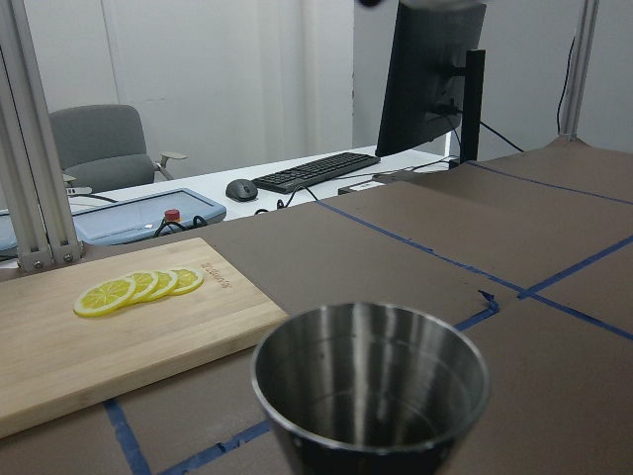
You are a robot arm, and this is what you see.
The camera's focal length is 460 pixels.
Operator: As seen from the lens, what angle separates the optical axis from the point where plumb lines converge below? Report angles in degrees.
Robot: roughly 67 deg
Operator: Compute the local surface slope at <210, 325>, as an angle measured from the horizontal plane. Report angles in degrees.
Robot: roughly 0 deg
